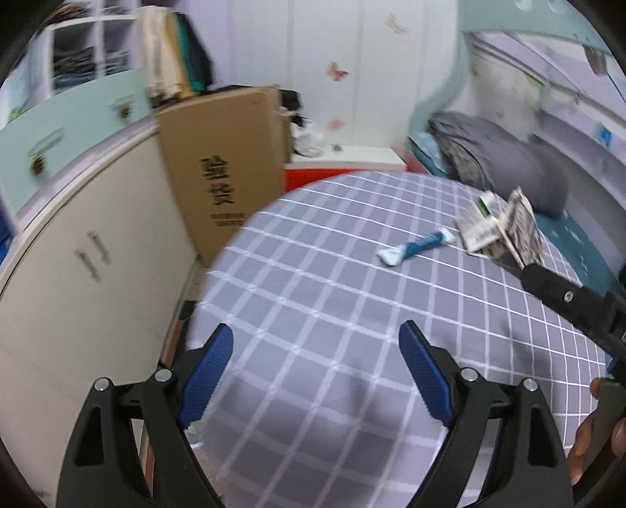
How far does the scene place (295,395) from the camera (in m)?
0.15

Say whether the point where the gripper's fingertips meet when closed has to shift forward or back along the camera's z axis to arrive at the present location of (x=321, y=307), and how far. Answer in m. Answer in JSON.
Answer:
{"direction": "forward", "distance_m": 0.079}

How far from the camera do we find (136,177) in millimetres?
625

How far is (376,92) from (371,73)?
0.13m

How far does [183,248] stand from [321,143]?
0.92m

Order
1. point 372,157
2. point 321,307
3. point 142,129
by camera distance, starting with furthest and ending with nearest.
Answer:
point 372,157, point 142,129, point 321,307

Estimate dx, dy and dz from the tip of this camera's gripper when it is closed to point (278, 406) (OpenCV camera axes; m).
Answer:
(-0.025, 0.068, 0.018)

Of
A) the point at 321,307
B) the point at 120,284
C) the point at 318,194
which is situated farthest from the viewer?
the point at 120,284

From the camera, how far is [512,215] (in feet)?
0.72

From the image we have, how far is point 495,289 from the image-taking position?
217 millimetres

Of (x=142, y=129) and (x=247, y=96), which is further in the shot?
(x=142, y=129)

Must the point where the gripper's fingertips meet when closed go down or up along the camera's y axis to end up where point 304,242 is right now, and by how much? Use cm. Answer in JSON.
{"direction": "up", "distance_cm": 5.6}

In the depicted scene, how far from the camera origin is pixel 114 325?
53.3 cm

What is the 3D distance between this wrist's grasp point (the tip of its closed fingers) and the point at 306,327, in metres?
0.07

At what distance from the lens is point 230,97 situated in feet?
2.01

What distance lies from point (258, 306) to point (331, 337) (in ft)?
0.23

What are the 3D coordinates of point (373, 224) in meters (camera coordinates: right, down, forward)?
(0.074, -0.047, 0.295)

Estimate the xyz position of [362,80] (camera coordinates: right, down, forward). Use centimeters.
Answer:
(28.5, -107.1, 110.2)

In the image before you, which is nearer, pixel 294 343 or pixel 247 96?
pixel 294 343

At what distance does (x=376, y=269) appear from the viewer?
0.793ft

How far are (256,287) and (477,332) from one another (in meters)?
0.22

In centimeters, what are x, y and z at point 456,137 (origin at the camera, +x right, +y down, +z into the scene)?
(73.6, -64.5, 96.4)

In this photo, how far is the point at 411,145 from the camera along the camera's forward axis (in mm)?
1338

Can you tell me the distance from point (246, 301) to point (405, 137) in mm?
1572

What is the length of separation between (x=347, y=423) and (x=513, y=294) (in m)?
0.23

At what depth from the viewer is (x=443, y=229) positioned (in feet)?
0.89

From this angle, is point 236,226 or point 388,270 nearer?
point 388,270
